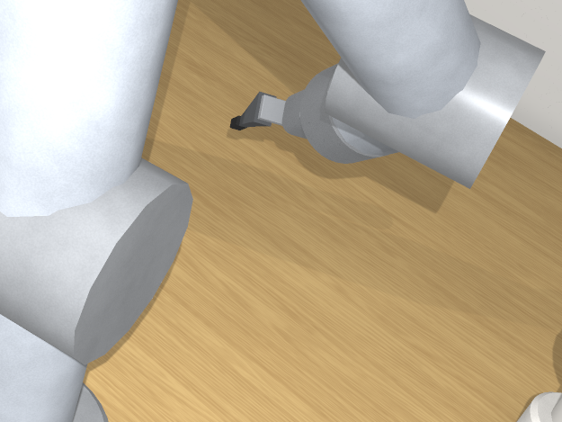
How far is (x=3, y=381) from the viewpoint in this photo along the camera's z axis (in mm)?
390

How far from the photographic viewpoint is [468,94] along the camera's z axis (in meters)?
0.456

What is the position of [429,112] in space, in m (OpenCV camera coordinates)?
(0.083, -0.055, 0.465)

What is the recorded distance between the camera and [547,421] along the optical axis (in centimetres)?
61.0

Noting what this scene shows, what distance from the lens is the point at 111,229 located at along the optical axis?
0.330 meters

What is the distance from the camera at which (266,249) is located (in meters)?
0.726

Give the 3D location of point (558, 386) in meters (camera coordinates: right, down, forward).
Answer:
(0.237, 0.150, 0.704)

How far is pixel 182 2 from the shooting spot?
108.0cm

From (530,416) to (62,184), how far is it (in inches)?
16.91

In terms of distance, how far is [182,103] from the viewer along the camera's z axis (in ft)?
2.880

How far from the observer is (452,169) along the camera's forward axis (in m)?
0.483

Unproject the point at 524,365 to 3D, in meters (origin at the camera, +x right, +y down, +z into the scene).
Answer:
(0.210, 0.133, 0.711)

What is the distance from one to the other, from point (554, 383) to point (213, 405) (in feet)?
1.020

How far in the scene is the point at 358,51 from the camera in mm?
409
